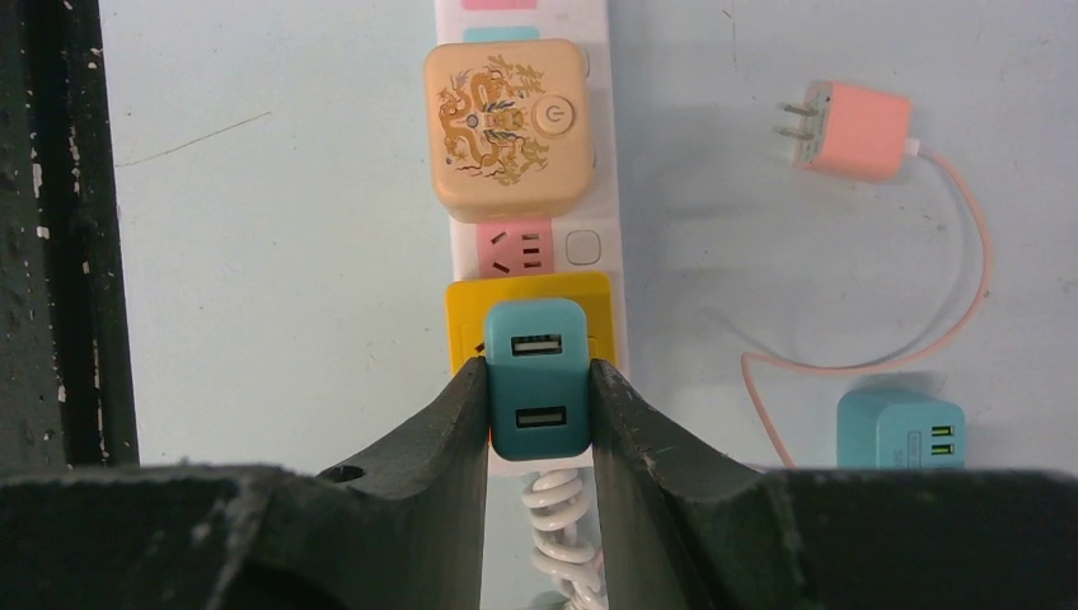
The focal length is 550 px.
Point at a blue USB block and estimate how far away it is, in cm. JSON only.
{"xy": [537, 327], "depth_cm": 13.7}
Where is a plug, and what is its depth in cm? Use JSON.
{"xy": [851, 132], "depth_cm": 26.6}
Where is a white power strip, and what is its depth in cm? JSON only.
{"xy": [596, 238], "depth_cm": 25.3}
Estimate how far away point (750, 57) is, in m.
0.29
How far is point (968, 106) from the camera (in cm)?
30.0
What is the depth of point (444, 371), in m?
0.28
